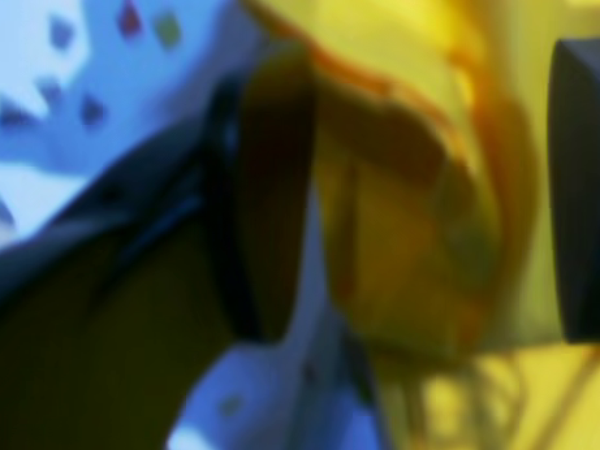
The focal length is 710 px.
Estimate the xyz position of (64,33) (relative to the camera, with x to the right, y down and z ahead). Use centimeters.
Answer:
(-5.3, -4.5, 17.4)

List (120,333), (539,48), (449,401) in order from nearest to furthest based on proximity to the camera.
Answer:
(120,333) → (539,48) → (449,401)

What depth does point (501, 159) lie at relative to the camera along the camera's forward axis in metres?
0.139

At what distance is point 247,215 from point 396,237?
6.6 cm

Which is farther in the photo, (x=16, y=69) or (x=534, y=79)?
(x=16, y=69)

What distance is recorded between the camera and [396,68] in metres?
0.131

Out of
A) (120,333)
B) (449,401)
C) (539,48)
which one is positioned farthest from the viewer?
(449,401)

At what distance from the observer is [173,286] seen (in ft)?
0.303

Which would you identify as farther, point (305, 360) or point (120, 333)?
point (305, 360)

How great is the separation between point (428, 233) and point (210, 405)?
0.258 ft

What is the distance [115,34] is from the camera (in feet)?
0.556

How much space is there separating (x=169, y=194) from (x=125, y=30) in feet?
0.299

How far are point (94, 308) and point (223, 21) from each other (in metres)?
0.097

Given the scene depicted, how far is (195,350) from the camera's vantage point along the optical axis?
99 mm

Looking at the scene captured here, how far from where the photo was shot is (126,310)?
8.4 centimetres

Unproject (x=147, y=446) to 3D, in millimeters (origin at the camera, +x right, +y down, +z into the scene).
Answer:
(-17, 25, 92)

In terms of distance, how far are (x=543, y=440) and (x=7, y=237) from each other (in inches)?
5.62

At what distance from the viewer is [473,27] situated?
0.128m

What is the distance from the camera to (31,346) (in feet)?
0.235

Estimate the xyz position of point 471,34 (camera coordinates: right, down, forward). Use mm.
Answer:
(33, -36, 129)

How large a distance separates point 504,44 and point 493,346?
0.072 m

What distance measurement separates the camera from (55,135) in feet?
0.603
